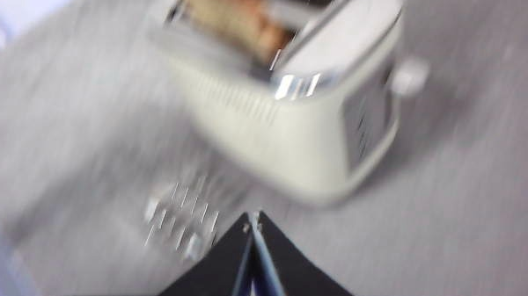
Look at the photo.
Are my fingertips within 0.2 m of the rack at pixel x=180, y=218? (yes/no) no
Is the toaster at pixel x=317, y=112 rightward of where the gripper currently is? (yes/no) yes
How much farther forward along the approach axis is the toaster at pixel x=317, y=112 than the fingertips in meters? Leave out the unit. 0.198
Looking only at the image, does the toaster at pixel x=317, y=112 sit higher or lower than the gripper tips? higher
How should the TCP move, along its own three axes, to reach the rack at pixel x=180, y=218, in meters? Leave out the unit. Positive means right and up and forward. [-0.086, -0.178, 0.303]
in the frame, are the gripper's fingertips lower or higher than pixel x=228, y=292 higher
